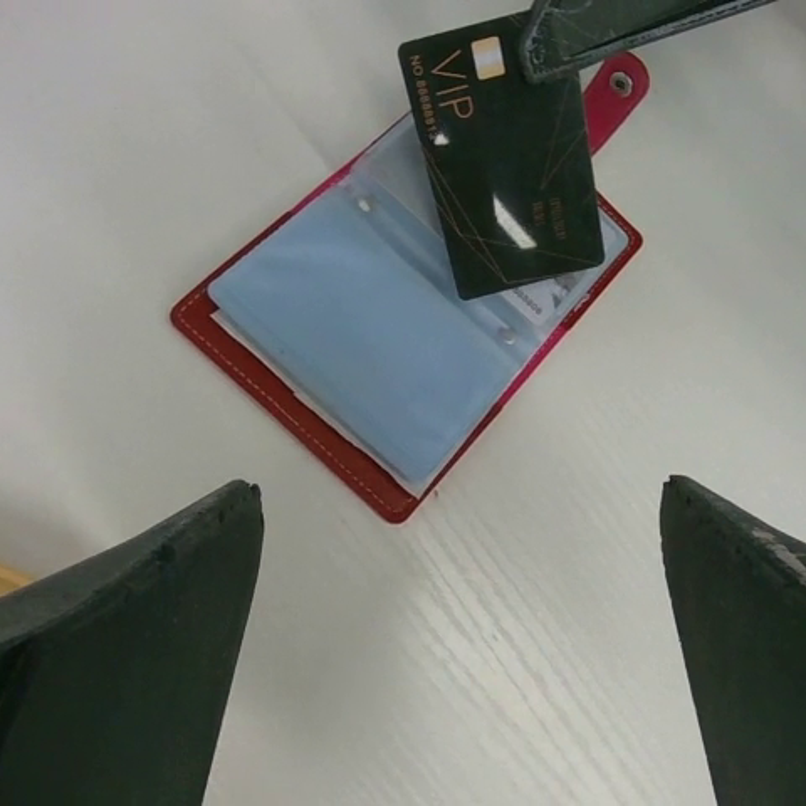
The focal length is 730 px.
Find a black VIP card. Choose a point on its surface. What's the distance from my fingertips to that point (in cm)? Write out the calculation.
Where the fingertips would meet: pixel (458, 496), depth ≈ 14.9 cm
Black VIP card: pixel (499, 125), depth ≈ 23.2 cm
Forward = object depth - fingertip depth = 23.2 - 14.9 = 8.3 cm
Right of the fingertips ≈ 1.2 cm
Down from the fingertips ≈ -10.8 cm
Distance = √(forward² + right² + down²) = √(8.3² + 1.2² + (-10.8)²) = 13.7 cm
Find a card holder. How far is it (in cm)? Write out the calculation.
Position in the image: (385, 365)
Edges: (313, 193), (519, 383)
Size in the image = √((519 - 313)² + (383 - 193)²) = 280 px
Physical size ≈ 10.1 cm
Depth = focal length × physical size / size in the image = 730 × 10.1 / 280 = 26.3 cm
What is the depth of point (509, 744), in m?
0.237
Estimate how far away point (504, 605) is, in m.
0.249
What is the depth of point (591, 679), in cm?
25.1
